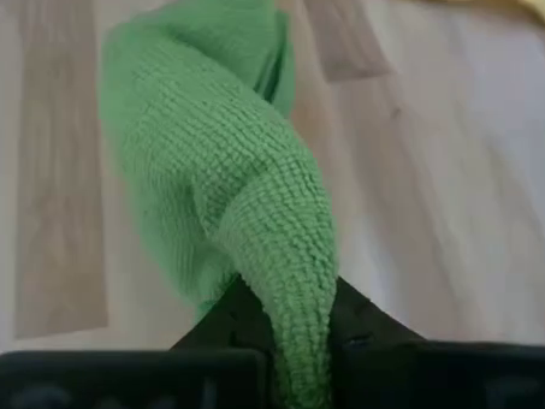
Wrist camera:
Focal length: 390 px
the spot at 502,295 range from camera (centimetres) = 20
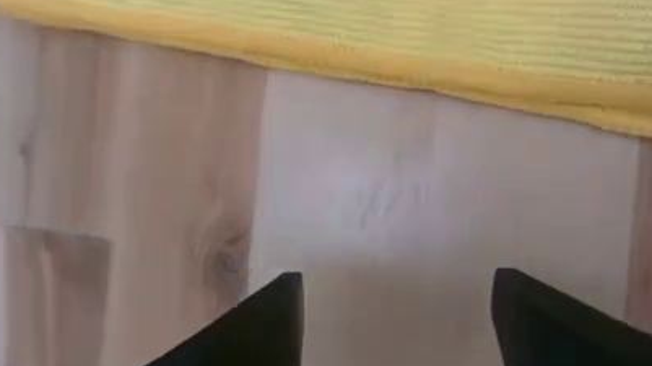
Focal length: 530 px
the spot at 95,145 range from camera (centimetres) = 15
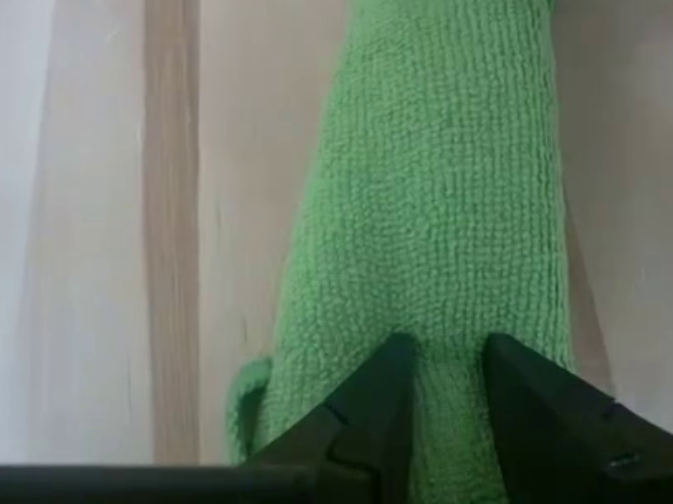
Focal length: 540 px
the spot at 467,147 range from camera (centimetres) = 12
